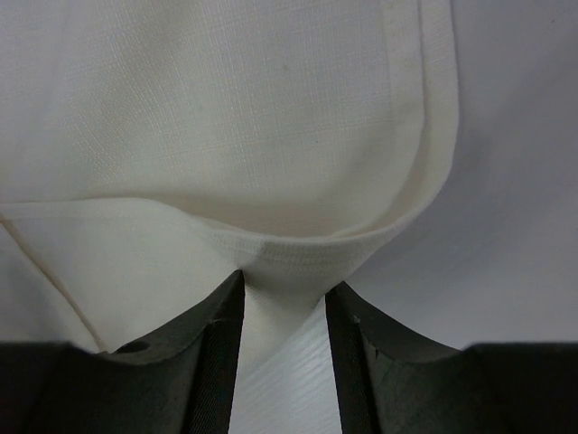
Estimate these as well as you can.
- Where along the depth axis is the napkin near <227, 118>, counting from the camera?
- 0.122 metres from the camera.
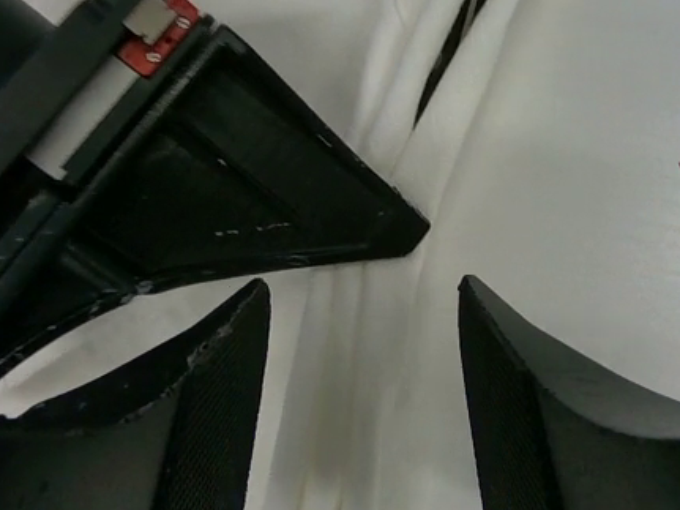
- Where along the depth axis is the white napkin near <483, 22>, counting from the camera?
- 0.187 metres from the camera.
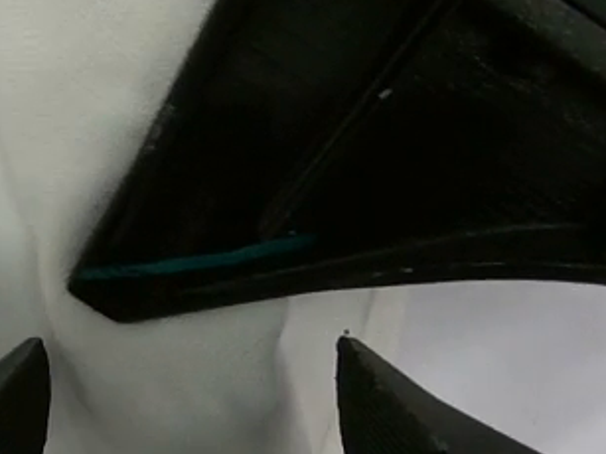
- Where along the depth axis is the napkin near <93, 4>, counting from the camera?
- 0.130 metres from the camera.
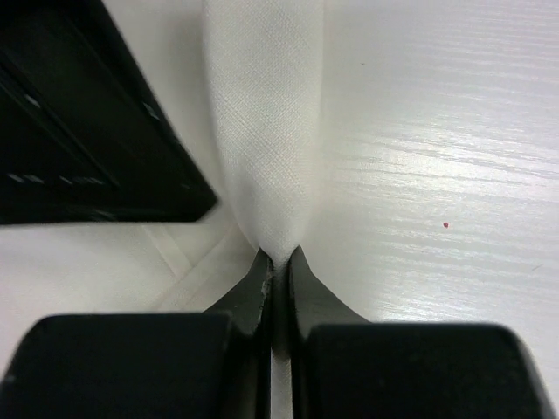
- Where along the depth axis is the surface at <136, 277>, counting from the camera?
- 0.167 metres from the camera.
